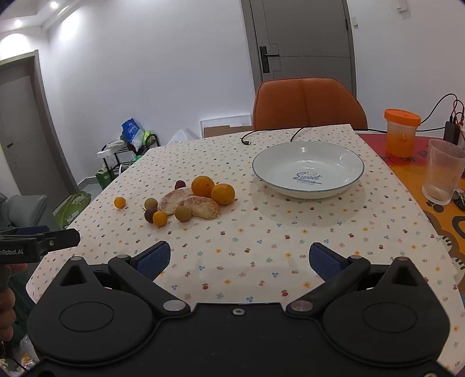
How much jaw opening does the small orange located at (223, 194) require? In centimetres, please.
3.9
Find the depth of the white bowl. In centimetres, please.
42.8
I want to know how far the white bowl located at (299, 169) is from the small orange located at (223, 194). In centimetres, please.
17.3
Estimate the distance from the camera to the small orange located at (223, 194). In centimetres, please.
35.2
